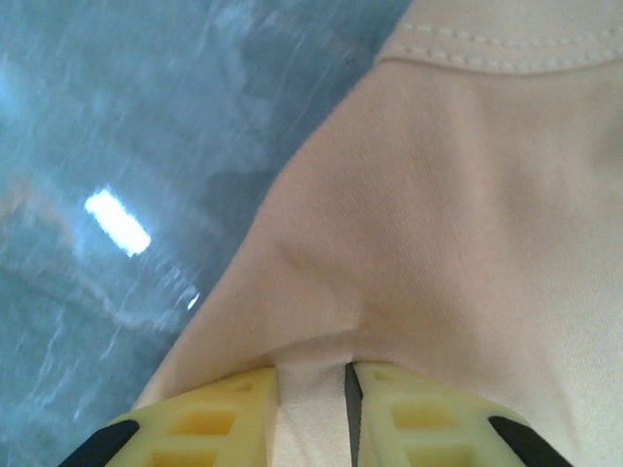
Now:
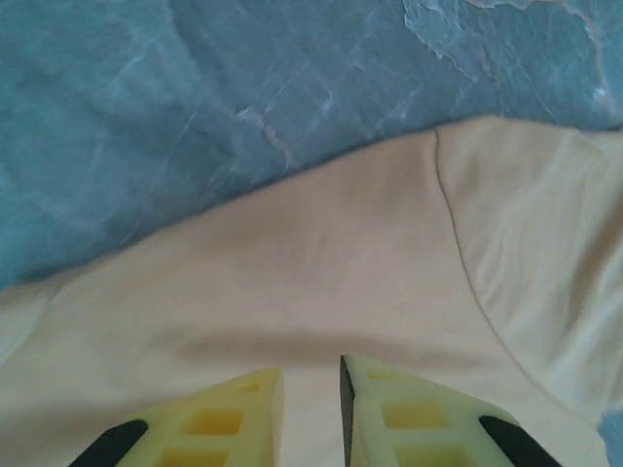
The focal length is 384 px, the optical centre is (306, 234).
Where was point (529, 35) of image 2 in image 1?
out of view
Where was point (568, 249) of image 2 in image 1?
out of view
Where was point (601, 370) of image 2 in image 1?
out of view
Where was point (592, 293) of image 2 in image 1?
out of view
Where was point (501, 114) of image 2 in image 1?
out of view
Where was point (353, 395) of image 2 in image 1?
on the gripper
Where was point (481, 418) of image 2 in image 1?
on the gripper
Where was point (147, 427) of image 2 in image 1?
on the gripper
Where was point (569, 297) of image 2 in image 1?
out of view
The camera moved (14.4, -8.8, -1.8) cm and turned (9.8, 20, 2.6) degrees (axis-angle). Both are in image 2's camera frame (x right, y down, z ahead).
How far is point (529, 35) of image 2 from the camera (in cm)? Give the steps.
In image 1: out of view, so can't triangulate
Estimated depth: about 13.8 cm
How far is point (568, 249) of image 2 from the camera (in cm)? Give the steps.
In image 1: out of view, so can't triangulate
Estimated depth: about 16.7 cm
